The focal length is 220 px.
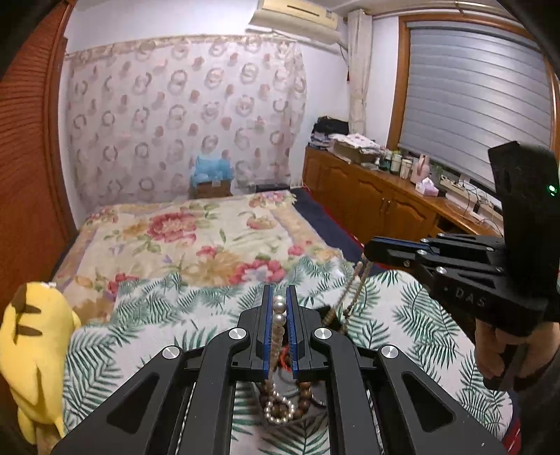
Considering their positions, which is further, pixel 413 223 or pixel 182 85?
pixel 182 85

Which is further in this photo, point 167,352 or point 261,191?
point 261,191

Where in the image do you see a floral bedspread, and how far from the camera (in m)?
(196, 241), 0.928 m

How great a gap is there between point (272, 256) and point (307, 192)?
0.748m

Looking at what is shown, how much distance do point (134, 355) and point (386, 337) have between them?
0.380 m

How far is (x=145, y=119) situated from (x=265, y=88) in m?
1.113

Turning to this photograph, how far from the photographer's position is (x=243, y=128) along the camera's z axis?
1792 mm

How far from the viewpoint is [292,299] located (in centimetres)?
10.5

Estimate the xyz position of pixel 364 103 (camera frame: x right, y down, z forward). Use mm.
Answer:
(831, -1324, 1701)

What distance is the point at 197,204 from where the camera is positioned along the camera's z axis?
121.7cm

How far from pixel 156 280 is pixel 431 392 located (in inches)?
30.89

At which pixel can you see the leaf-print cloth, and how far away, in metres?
[147,336], 0.245 metres

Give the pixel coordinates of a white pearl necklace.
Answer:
(279, 310)

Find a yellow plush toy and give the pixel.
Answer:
(31,350)

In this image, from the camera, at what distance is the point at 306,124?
1.998 metres

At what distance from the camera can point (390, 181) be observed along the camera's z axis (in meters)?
1.341

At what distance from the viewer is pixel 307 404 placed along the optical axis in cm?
19.3

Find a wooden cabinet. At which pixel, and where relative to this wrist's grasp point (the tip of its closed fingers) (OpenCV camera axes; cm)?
(378, 203), offset (71.8, -28.8, 131.3)

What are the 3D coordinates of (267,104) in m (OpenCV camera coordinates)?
(-0.117, -1.249, 1.725)

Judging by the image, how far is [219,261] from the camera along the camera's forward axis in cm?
81.9

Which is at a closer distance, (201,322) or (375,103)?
(201,322)

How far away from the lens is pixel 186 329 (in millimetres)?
268
